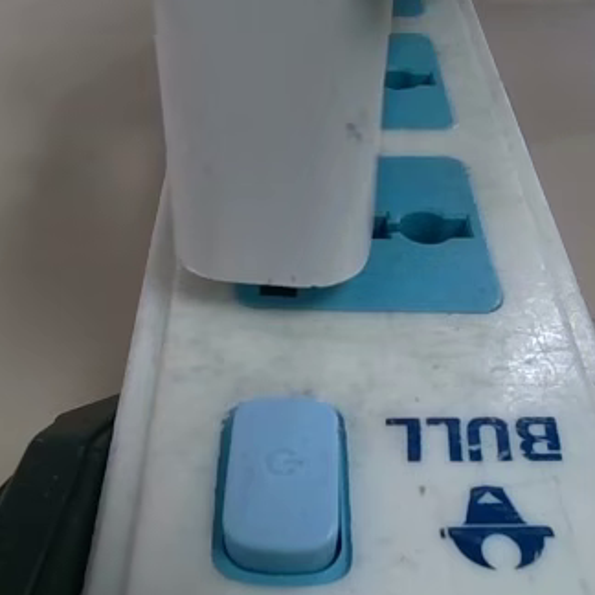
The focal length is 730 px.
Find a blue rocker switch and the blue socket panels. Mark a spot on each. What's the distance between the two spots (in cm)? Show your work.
Blue rocker switch: pixel (283, 491), depth ≈ 6.9 cm
Blue socket panels: pixel (437, 232), depth ≈ 10.2 cm
Difference across the image ≈ 3.7 cm
Depth difference = 10.2 - 6.9 = 3.3 cm
Straight-line distance = sqrt(difference across the image^2 + depth difference^2) = sqrt(3.7^2 + 3.3^2) = 5.0 cm
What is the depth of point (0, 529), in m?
0.07
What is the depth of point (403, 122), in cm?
11.9
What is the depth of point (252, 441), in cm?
7.2
